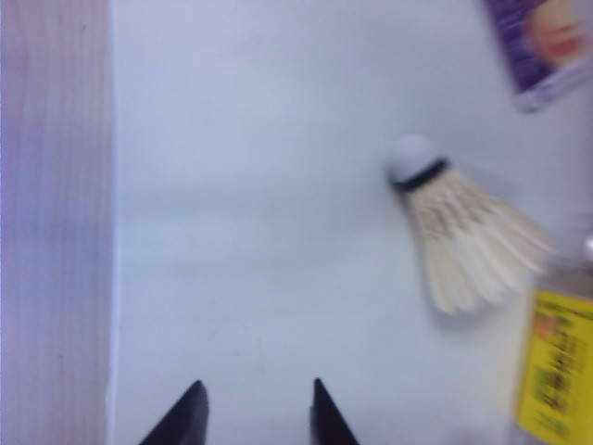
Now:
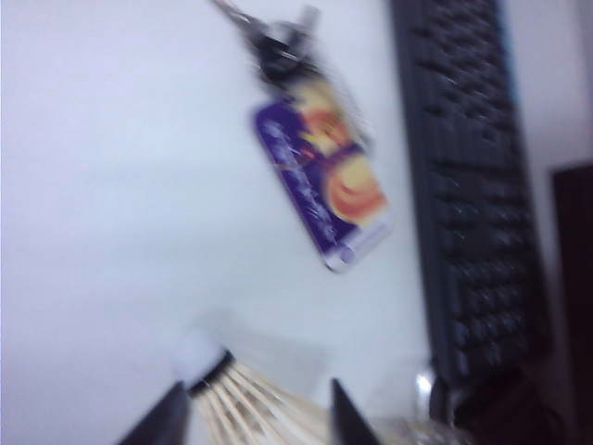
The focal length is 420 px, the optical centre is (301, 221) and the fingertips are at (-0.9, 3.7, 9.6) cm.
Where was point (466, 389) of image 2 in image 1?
out of view
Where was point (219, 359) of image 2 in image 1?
[435, 163]
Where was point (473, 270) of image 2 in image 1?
out of view
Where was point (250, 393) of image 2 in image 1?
[462, 198]
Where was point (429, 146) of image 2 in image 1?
out of view
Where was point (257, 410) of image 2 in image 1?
[468, 213]
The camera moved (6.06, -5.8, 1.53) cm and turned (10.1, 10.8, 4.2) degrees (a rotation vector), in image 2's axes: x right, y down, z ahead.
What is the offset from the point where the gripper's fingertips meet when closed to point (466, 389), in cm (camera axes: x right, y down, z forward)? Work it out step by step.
In image 1: out of view, so can't triangulate
Depth by eye ~ 29.6 cm
Right of the camera = (x - centre x) * depth / focal length = (466 - 301) * 29.6 / 420 = 11.6 cm
Down from the camera = (y - centre y) * depth / focal length = (389 - 221) * 29.6 / 420 = 11.8 cm
From the fingertips = (right, down, depth) - fingertips = (11.6, 11.8, 29.6) - (-0.9, 3.7, 9.6) = (12.5, 8.1, 20.0) cm
Between the fingers? no
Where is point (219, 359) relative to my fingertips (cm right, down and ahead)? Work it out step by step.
In image 1: (435, 163)
Lens distortion: small
With the camera's turn undone = (435, 163) rotated by (-10.1, -10.8, -4.2) degrees = (349, 232)
Shift in x = 349 - 219 = 130 px
Pixels from centre = 349 - 301 = 48 px
Depth = (focal length * move right - pixels from centre * move ahead) / shift = (420 * 6.06 - 48 * 1.53) / 130 = (2545.2 - 73.44) / 130 = 2471.76 / 130 = 19.0 cm
Right of the camera = (x - centre x) * depth / focal length = (219 - 301) * 19.0 / 420 = -3.7 cm
Down from the camera = (y - centre y) * depth / focal length = (359 - 221) * 19.0 / 420 = 6.2 cm
From the fingertips = (right, down, depth) - fingertips = (-3.7, 6.2, 19.0) - (-0.9, 3.7, 9.6) = (-2.8, 2.5, 9.4) cm
Between the fingers? no
